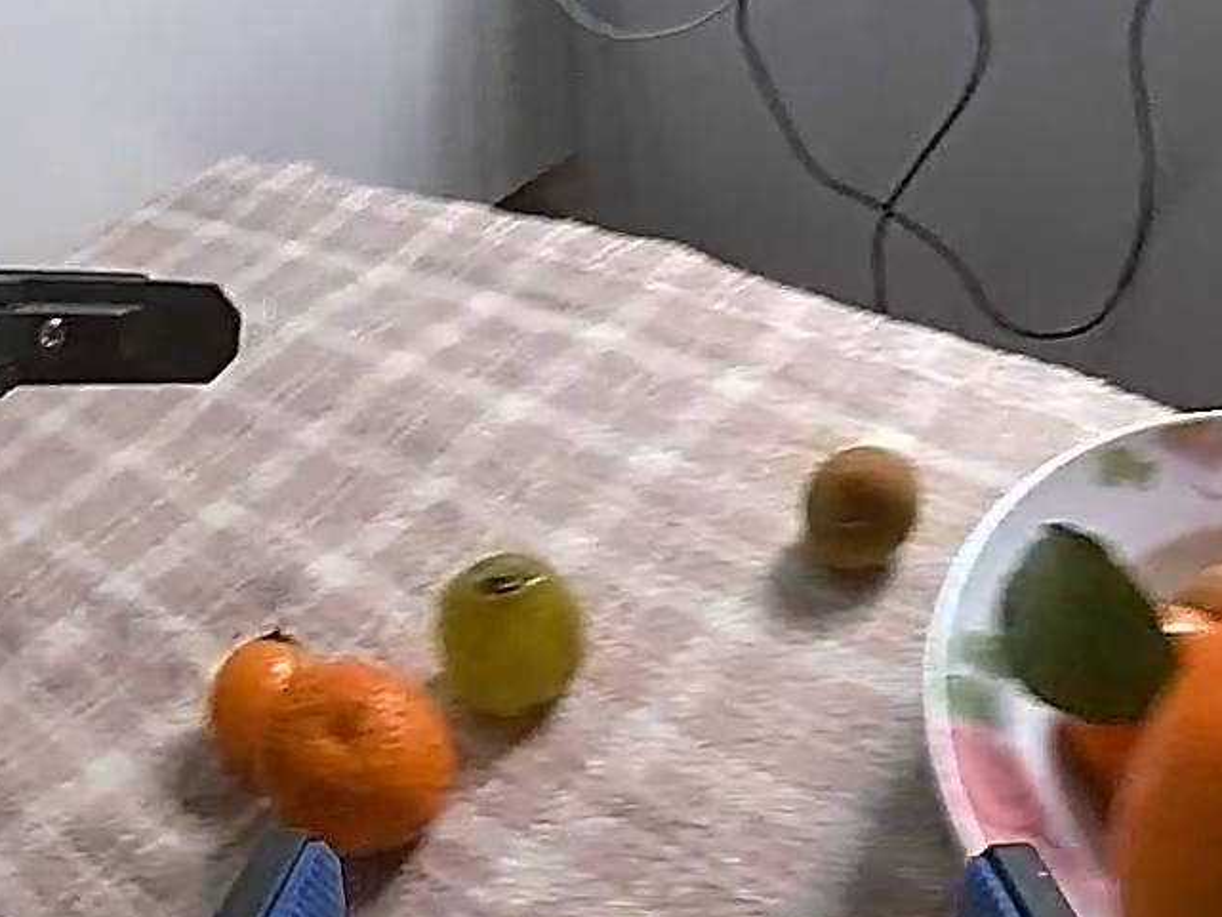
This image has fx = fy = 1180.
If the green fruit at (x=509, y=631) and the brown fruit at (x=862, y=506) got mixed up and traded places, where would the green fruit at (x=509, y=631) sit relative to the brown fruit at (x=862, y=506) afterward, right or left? right
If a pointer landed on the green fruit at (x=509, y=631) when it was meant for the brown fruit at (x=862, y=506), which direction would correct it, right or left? right
